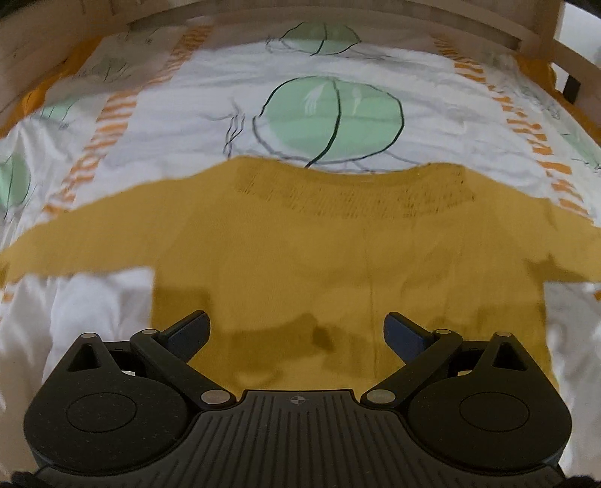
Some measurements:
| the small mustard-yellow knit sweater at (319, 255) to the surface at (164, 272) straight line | 6 inches. |
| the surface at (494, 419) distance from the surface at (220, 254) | 10 inches. |
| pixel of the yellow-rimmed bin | No yellow-rimmed bin in view. |
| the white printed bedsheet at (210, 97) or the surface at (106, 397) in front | The surface at (106, 397). |
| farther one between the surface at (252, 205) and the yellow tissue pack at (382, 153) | Not in frame. |
